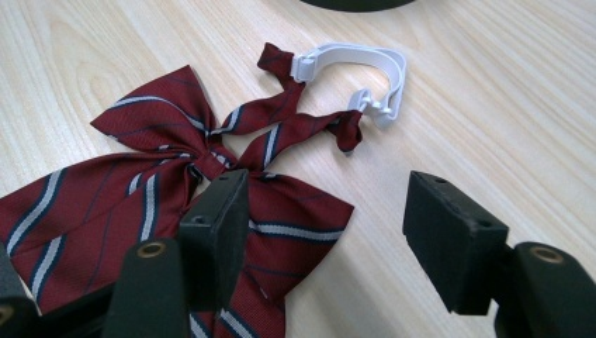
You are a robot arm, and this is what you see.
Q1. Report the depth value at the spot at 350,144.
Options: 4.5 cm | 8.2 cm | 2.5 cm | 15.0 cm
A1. 15.0 cm

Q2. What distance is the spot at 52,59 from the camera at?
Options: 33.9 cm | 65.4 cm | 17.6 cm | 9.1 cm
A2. 17.6 cm

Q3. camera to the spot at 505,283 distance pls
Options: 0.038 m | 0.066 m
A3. 0.066 m

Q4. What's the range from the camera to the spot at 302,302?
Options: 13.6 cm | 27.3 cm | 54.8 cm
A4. 13.6 cm

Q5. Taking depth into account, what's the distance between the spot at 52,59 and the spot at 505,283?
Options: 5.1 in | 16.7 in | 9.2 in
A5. 9.2 in

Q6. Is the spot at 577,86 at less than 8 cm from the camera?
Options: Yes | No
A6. No

